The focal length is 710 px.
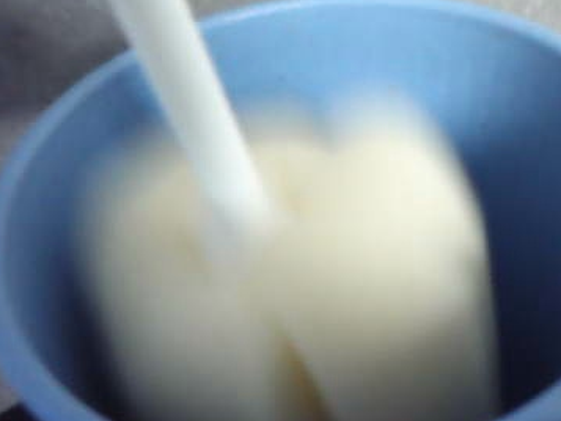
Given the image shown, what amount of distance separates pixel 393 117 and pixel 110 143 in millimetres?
44

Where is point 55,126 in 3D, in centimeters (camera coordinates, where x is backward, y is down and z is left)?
(-9.2, -1.1, 2.8)

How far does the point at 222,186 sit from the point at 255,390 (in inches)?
1.18

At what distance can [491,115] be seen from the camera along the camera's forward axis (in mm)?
104

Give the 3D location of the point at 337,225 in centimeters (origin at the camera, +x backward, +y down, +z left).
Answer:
(-10.7, 0.2, -0.9)

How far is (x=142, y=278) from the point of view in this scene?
0.336ft

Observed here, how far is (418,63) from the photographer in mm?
107

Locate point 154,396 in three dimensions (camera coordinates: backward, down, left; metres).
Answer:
(-0.100, 0.026, 0.017)

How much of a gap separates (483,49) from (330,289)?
0.041 metres

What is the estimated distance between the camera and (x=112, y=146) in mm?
104

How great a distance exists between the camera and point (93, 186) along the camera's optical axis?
10.1 cm

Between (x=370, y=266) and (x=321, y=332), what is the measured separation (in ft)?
0.040

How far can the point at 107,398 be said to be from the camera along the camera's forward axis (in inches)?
3.98

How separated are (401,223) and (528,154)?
0.85 inches

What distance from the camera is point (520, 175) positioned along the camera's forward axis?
104mm

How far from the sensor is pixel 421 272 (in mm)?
104

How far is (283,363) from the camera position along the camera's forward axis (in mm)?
98
